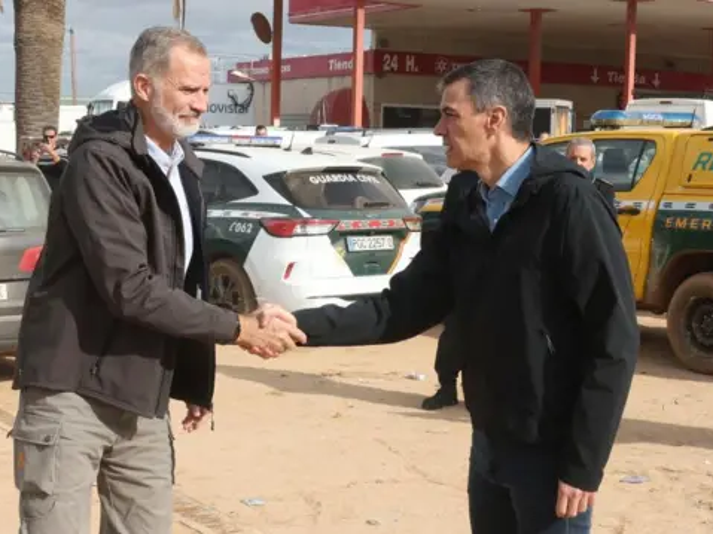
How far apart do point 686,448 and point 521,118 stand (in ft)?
16.4

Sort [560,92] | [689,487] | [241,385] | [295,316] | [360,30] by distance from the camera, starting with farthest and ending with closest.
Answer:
[560,92] → [360,30] → [241,385] → [689,487] → [295,316]

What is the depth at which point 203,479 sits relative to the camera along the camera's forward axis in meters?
6.95

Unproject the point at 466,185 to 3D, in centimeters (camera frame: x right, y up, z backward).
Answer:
(36, 26, -421)

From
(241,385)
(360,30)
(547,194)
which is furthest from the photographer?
(360,30)

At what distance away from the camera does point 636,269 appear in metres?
11.0

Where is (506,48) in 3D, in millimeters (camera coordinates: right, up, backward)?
(4436, 6460, -38571)

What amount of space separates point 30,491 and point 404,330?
47.6 inches

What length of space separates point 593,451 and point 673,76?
36.6 meters

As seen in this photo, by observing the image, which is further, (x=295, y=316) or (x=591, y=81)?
(x=591, y=81)

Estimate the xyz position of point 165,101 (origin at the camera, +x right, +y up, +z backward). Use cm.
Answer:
(-56, 49, -382)

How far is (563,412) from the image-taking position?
3.44 meters

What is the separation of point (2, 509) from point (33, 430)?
9.04 ft

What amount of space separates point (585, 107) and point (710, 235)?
1113 inches

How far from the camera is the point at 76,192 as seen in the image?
3675 millimetres

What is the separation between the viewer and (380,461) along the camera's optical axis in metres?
7.42

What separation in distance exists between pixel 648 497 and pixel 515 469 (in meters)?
3.54

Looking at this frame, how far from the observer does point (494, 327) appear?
3456 mm

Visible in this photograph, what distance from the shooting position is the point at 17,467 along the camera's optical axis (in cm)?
383

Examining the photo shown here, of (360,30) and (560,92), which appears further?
(560,92)

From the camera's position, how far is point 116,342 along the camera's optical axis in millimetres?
3752

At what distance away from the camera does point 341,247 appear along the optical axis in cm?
1140

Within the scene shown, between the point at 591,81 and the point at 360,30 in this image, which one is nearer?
the point at 360,30
